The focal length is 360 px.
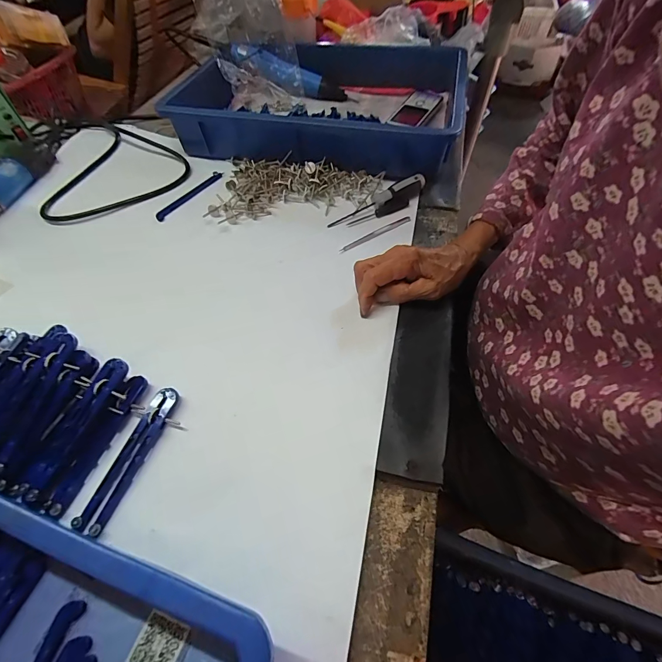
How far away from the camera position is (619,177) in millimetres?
199

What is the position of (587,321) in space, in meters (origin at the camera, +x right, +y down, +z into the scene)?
(0.166, -0.006, 0.230)

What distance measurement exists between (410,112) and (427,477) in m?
0.58

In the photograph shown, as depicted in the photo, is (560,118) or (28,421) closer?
(28,421)

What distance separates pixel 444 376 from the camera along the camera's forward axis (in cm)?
31.7

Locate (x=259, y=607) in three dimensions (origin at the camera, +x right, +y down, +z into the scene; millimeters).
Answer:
(-46, 176, 227)

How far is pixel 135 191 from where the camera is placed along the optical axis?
0.52m

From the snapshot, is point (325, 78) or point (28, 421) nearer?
point (28, 421)

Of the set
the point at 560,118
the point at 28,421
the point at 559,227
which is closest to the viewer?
the point at 559,227

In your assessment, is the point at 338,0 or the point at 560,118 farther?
the point at 338,0

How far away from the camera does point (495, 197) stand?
1.281 ft

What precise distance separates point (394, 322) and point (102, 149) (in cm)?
59.5

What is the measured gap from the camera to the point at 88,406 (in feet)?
0.99

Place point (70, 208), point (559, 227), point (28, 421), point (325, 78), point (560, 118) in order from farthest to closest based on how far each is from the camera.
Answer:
point (325, 78) → point (70, 208) → point (560, 118) → point (28, 421) → point (559, 227)

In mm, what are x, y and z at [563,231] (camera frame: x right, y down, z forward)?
(157, -67, 240)

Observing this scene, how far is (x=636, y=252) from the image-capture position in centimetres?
18.3

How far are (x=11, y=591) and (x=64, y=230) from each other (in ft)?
1.37

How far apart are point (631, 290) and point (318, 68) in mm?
663

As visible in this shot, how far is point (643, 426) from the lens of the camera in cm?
16.6

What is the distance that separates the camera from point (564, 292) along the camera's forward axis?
0.26 metres

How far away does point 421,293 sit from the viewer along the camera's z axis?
353 millimetres

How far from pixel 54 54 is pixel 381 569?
1249 millimetres
